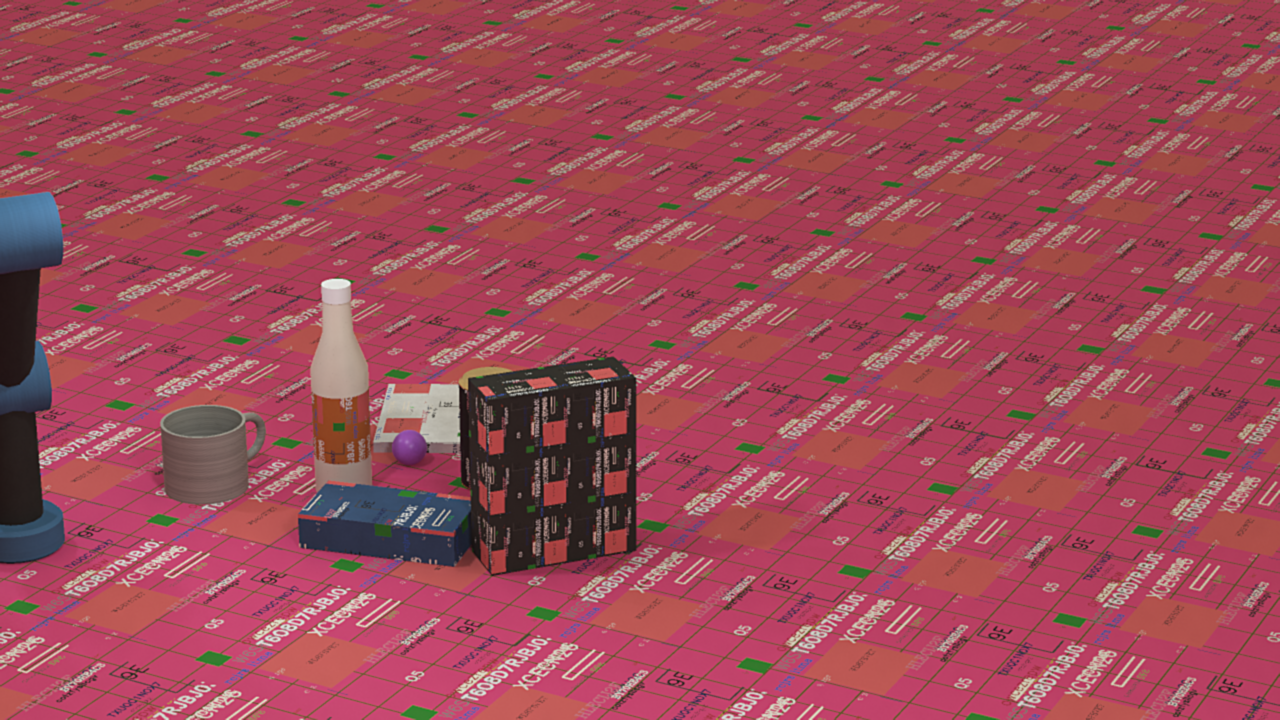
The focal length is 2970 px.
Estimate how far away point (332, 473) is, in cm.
312.2
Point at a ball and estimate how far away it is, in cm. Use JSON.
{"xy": [409, 447], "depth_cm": 319.2}
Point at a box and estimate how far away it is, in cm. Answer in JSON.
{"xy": [387, 523], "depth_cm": 298.4}
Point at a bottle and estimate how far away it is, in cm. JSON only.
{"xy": [340, 395], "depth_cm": 308.8}
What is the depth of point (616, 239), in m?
3.89
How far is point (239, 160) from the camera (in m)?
4.20
